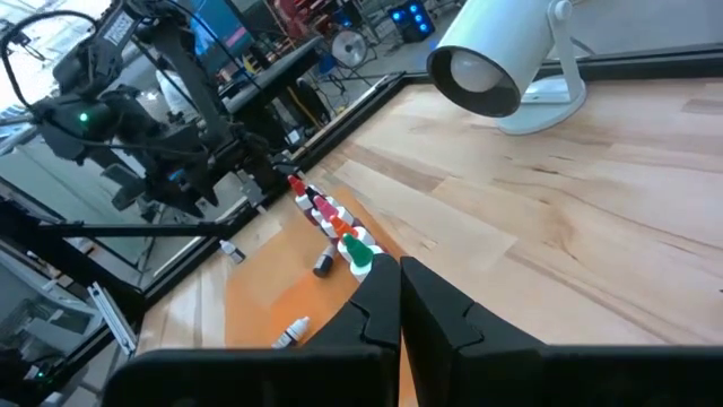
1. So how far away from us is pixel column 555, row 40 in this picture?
Pixel column 555, row 40 sits about 363 millimetres away.
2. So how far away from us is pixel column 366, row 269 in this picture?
Pixel column 366, row 269 sits about 252 millimetres away.
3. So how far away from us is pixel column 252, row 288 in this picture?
Pixel column 252, row 288 sits about 463 millimetres away.
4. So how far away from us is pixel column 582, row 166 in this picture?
Pixel column 582, row 166 sits about 342 millimetres away.
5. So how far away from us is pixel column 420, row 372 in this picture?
Pixel column 420, row 372 sits about 80 millimetres away.
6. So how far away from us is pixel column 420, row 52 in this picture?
Pixel column 420, row 52 sits about 3882 millimetres away.
